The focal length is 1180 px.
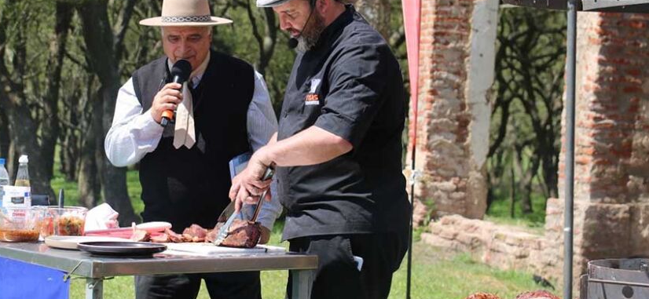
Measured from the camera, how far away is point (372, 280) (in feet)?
15.3

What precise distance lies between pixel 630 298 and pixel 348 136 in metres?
1.18

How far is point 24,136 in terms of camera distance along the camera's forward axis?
20503 millimetres

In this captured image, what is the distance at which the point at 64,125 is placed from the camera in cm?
3627

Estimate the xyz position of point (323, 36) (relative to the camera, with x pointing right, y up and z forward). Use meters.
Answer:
(0.00, 0.46, 4.75)

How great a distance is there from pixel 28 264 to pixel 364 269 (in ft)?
4.25

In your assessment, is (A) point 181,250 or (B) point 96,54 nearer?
(A) point 181,250

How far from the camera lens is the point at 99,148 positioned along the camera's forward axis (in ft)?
72.2

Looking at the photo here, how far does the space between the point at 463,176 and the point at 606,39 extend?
422 cm

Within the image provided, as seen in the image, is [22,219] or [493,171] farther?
[493,171]

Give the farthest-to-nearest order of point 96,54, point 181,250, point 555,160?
point 555,160, point 96,54, point 181,250

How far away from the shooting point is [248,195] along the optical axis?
4.63m

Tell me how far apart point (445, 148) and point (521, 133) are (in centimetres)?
2117

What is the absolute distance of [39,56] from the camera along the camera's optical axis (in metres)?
31.6

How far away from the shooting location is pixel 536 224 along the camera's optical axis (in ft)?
60.7

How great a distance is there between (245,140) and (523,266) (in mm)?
7252

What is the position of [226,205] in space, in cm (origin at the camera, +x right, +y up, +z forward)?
(-47, -27, 559)

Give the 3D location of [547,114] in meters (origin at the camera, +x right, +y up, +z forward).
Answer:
(6.07, 0.94, 32.37)

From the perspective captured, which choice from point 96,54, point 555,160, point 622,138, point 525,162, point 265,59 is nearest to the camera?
point 622,138

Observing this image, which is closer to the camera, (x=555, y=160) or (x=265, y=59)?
(x=265, y=59)

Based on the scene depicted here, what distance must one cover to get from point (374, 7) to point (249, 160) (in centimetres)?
936

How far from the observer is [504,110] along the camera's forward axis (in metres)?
29.6

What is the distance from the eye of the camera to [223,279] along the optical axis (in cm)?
553
